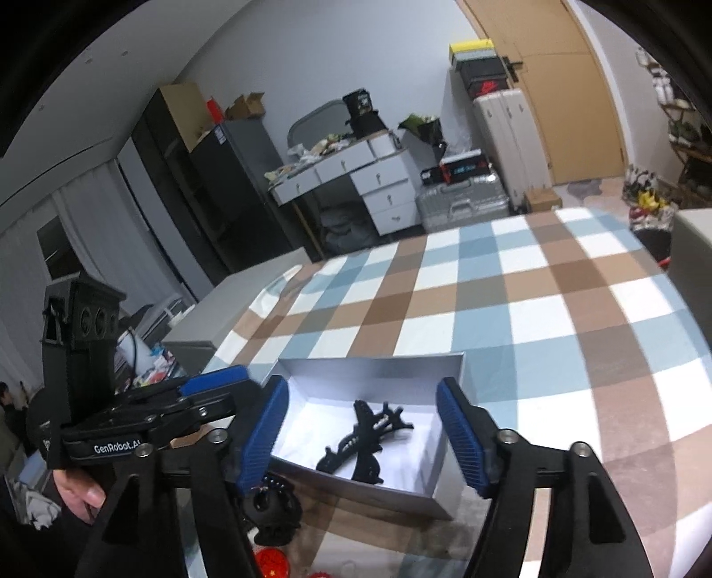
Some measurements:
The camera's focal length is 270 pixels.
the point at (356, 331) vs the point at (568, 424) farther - The point at (356, 331)
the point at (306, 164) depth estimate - 1609mm
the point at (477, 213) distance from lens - 1238mm
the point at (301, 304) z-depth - 514mm
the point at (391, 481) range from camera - 174mm
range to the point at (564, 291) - 242mm
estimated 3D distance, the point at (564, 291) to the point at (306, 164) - 1762mm
